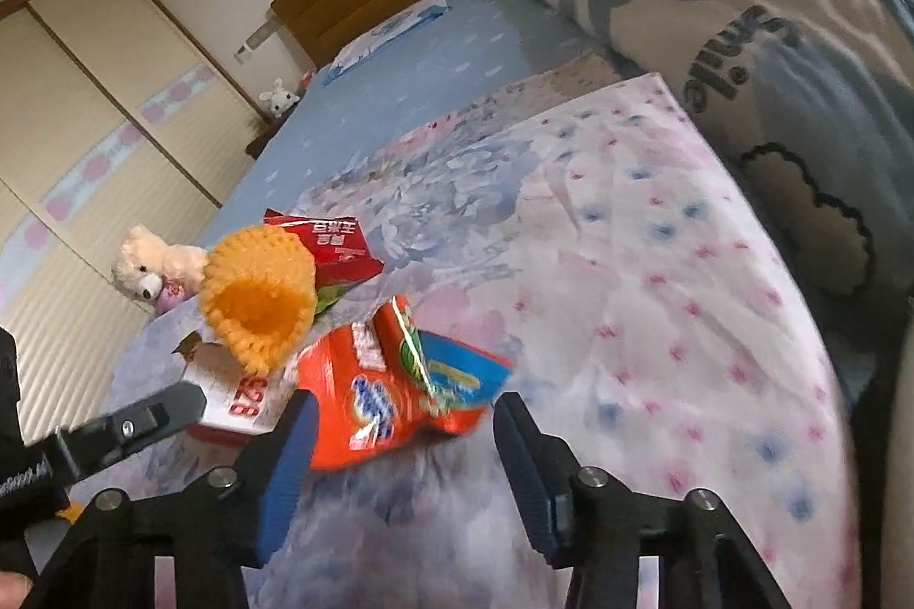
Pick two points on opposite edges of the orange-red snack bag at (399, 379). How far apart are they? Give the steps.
Physical size ≈ 5.1 cm
Endpoints: (379, 307), (415, 435)
Size in pixels = √((415 - 379)² + (435 - 307)²) = 133 px
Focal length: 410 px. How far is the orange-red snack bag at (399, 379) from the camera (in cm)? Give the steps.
Depth = focal length · physical size / size in pixels = 410 · 5.1 / 133 = 15.7 cm
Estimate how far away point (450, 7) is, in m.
1.39
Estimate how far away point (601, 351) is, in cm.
14.1
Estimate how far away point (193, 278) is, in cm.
62.0
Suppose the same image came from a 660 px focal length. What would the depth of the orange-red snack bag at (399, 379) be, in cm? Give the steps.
Depth = focal length · physical size / size in pixels = 660 · 5.1 / 133 = 25.3 cm
